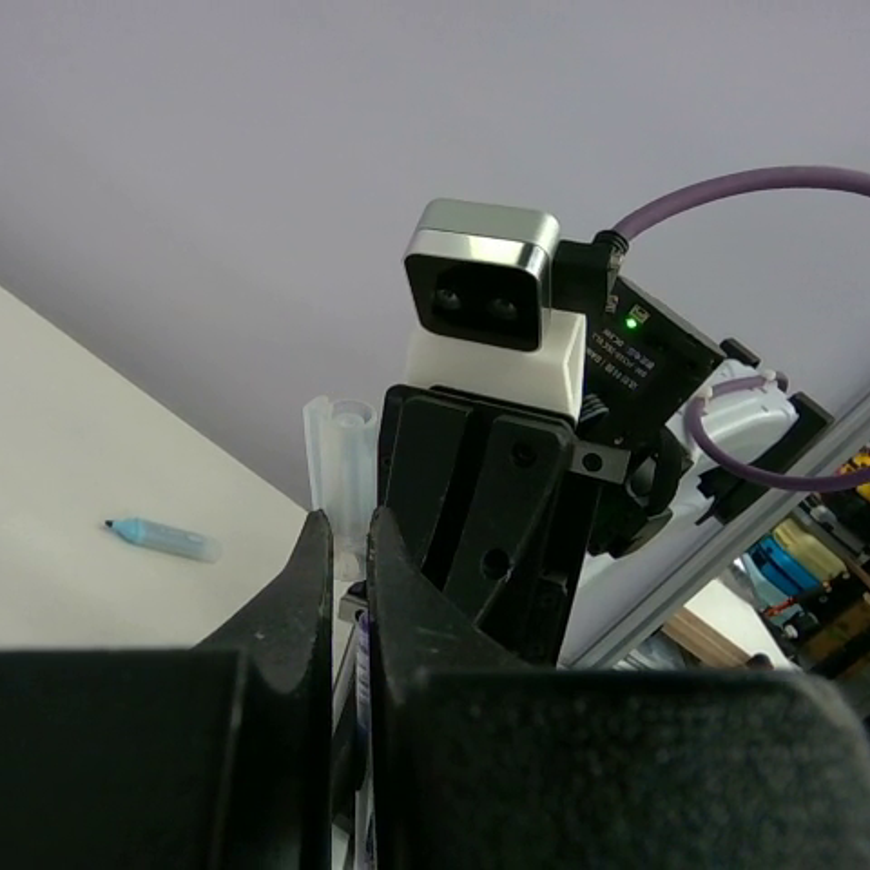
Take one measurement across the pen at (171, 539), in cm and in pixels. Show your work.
Real size ~ 10.2 cm
Endpoints: (105, 523), (220, 552)
Size in the image = sqrt((220 - 105)**2 + (552 - 523)**2) = 119 px
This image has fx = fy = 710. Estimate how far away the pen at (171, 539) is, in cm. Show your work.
Distance = focal length * real size / size in the image = 710 * 10.2 / 119 = 60.9 cm
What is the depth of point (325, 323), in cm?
77.7
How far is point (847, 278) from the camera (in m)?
0.670
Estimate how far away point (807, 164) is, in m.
0.642
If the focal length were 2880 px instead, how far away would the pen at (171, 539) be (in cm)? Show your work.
Distance = focal length * real size / size in the image = 2880 * 10.2 / 119 = 246.9 cm
